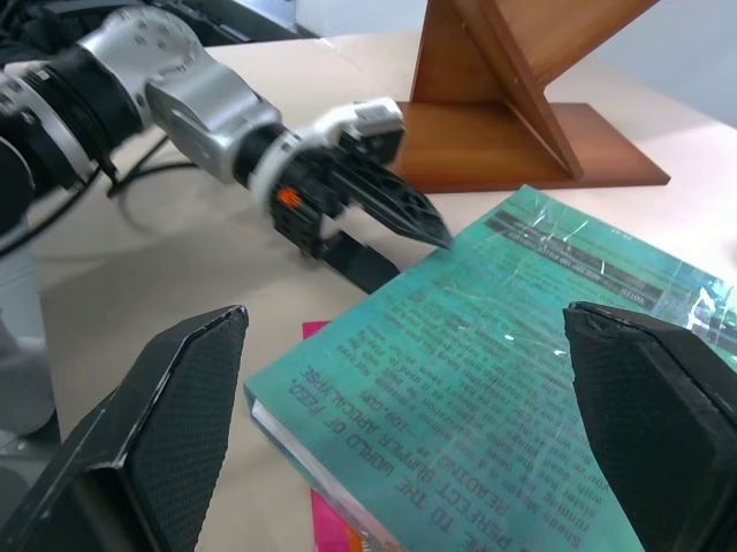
The point at (562, 138) is at a depth of 15.3 inches.
The point at (608, 211) is at a depth of 15.2 inches.
The point at (507, 508) is at a depth of 6.3 inches.
The point at (610, 398) is at a depth of 3.2 inches.
